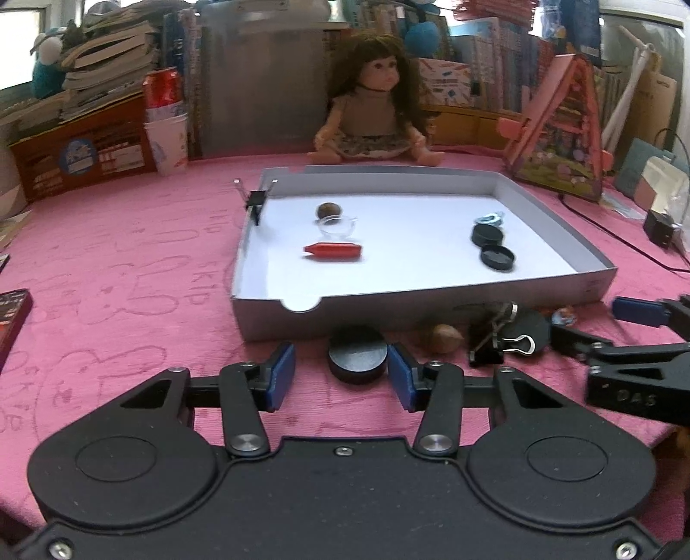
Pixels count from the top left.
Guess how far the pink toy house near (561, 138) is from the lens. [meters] 0.413
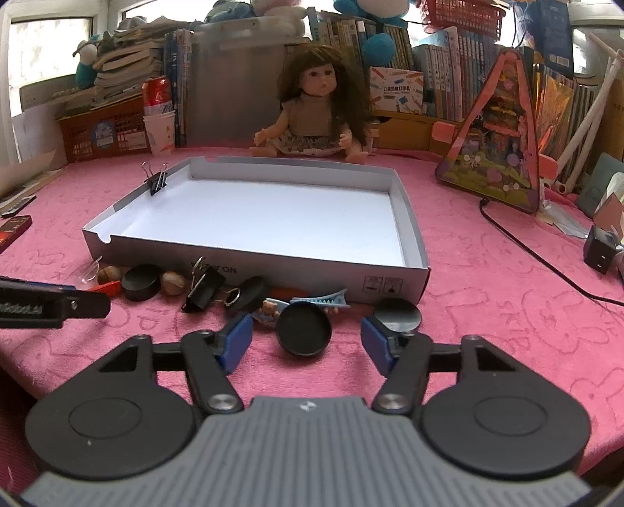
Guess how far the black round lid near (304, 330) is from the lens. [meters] 0.171
